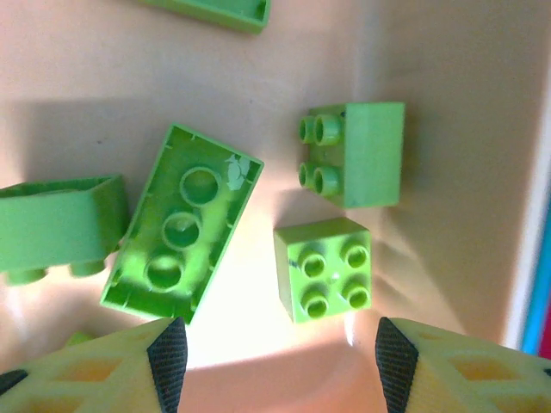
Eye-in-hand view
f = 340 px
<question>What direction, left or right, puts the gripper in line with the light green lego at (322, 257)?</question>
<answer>right</answer>
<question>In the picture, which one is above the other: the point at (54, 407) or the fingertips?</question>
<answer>the fingertips</answer>
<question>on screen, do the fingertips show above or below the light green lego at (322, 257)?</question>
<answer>below</answer>
